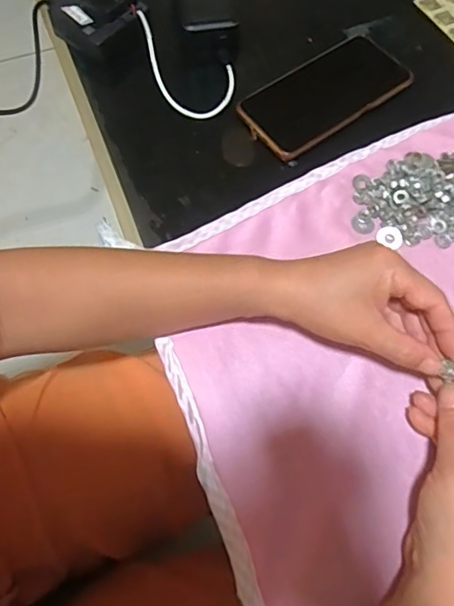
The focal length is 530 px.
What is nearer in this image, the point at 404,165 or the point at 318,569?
the point at 318,569

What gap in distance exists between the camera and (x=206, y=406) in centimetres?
38.4

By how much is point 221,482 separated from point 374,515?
9.4 cm

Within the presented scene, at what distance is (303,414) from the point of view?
0.38m

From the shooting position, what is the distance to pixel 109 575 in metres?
0.47

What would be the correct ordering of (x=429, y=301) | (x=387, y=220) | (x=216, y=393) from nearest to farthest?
(x=429, y=301) → (x=216, y=393) → (x=387, y=220)

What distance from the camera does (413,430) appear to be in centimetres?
38.5

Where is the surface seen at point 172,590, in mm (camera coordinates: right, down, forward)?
(-41, 194, 429)

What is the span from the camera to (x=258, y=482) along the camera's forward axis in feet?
1.21

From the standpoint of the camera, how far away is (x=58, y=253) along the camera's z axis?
354 millimetres

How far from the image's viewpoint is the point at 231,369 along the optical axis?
391 mm

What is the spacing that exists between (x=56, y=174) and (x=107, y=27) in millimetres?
538

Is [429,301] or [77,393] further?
[77,393]

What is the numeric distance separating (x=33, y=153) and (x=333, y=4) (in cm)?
63.8

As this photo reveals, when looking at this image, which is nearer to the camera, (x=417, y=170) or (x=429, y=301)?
(x=429, y=301)

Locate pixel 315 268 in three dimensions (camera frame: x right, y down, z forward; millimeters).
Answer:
(57, -27, 348)

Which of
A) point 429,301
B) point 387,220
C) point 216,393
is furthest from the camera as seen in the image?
point 387,220

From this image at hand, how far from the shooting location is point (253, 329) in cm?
40.2

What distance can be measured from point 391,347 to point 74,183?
76.8 cm

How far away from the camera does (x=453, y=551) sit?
315 mm

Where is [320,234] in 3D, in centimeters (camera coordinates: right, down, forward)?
(7.4, -6.0, 42.5)

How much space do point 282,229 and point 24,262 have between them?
199 mm

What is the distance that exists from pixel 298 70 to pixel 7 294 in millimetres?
330
